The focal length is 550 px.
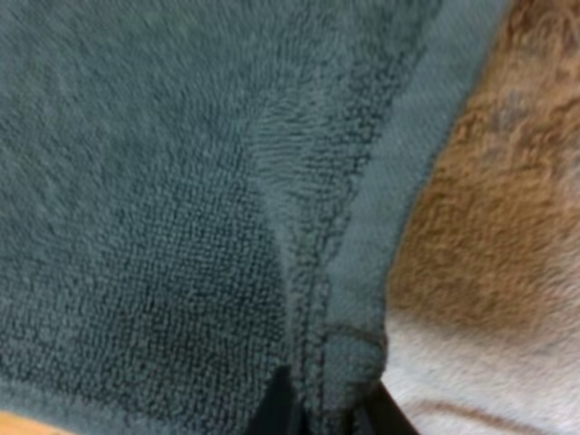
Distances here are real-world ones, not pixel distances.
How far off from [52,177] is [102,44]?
0.147 feet

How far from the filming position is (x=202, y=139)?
0.167 meters

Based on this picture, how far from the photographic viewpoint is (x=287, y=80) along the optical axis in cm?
16.2

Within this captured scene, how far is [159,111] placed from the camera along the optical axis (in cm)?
17.1

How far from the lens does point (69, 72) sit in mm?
176

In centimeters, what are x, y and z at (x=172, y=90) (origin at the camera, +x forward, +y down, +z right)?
(17.0, -4.2, -3.8)

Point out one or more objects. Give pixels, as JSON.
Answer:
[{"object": "hem", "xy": [362, 263]}]

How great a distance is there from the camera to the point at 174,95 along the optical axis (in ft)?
0.556

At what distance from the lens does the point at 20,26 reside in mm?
174

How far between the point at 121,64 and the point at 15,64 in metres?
0.035

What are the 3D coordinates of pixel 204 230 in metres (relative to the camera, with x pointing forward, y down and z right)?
(0.165, 0.001, -0.028)

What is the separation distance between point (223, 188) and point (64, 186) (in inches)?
2.13

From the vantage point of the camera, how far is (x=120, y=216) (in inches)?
6.81

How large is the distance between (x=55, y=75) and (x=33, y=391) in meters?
0.101

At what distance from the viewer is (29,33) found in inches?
6.88
